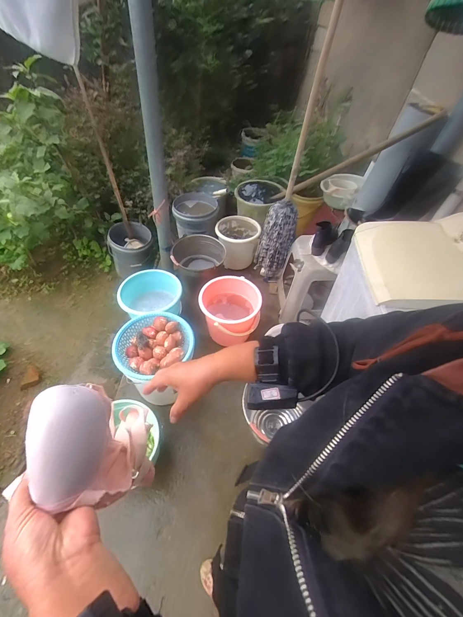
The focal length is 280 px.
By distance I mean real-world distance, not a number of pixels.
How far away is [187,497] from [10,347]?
1.54 m

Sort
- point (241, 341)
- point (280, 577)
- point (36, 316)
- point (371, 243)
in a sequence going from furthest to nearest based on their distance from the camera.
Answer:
point (36, 316) > point (241, 341) > point (371, 243) > point (280, 577)

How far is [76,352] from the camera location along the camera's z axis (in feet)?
5.85

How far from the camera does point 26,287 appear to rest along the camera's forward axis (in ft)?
6.97

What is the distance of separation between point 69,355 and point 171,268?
0.88 metres

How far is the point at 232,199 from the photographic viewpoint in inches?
85.52

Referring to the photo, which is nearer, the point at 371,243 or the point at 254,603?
the point at 254,603

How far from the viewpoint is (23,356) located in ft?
5.90

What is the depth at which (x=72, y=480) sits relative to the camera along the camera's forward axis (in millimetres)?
287

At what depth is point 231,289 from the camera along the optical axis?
63.10 inches

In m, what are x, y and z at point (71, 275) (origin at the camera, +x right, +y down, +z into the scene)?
(-1.338, -0.277, 2.309)

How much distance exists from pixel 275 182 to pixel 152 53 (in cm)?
148.0

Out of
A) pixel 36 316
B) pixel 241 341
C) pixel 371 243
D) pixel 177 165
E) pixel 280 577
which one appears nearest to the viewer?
pixel 280 577

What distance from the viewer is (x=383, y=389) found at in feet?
0.62

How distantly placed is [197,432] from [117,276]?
1.58 m

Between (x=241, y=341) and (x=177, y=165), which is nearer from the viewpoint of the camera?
(x=241, y=341)

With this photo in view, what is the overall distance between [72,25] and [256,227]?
1.79 meters

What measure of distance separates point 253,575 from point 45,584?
0.17 meters

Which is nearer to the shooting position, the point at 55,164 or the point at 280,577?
the point at 280,577

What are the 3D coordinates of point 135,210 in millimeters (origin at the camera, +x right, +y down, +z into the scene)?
(-728, -747, 2100)

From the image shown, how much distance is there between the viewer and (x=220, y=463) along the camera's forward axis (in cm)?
126.2

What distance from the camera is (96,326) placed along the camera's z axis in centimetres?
193.8

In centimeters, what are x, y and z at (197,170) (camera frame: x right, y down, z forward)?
(-32.1, -128.3, 257.8)
